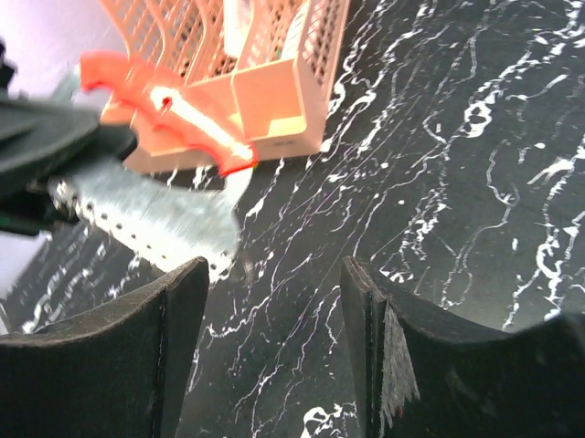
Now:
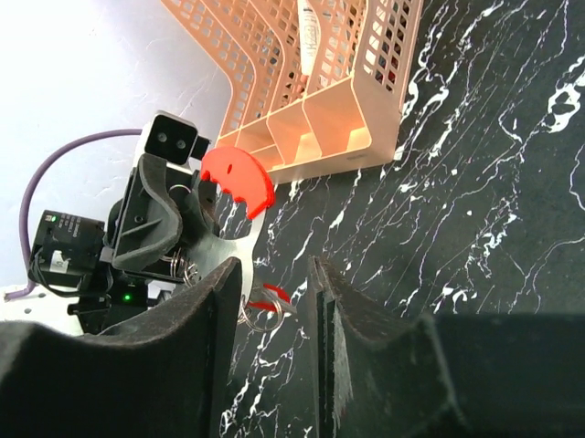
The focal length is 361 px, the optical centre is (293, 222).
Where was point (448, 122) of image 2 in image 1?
[376, 121]
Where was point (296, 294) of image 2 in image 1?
hidden
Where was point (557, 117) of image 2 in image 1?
[472, 125]
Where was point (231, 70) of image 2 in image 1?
[130, 35]
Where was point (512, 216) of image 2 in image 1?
[441, 205]
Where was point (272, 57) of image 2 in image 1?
[184, 32]
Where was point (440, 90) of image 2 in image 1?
[366, 93]
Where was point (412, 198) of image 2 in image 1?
[342, 188]
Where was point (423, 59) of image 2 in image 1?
[349, 65]
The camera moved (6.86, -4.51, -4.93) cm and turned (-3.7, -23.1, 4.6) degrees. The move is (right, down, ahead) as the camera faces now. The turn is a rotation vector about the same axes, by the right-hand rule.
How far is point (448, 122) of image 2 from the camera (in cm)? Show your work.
Same point in image 1: (376, 121)
Lens distortion: small
Without the rotation = (376, 121) rotated by (3.7, 23.1, -4.6) degrees = (548, 57)
Shift in x = 548 − 448 = 100 px
Pixels from centre = 548 − 293 = 255 px
Depth = (focal length × move right − pixels from centre × move ahead) ÷ shift = (361 × 6.86 − 255 × (-4.93)) ÷ 100 = (2476.46 − (-1257.15)) ÷ 100 = 3733.61 ÷ 100 = 37.3 cm
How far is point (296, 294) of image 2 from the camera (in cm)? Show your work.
Same point in image 1: hidden, so can't triangulate
Depth ≈ 47.4 cm
